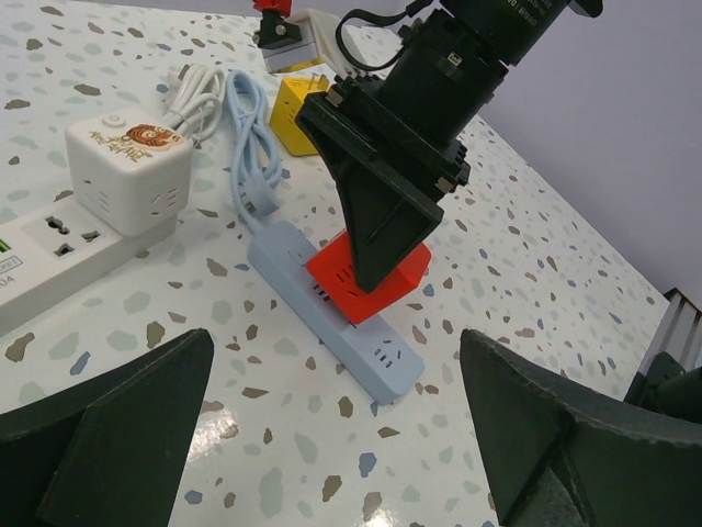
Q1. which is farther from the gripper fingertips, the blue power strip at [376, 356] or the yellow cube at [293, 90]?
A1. The yellow cube.

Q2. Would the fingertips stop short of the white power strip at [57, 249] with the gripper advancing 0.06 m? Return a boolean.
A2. True

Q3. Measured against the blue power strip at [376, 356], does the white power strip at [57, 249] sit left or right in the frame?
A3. Left.

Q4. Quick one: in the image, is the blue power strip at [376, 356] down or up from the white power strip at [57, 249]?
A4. Down.

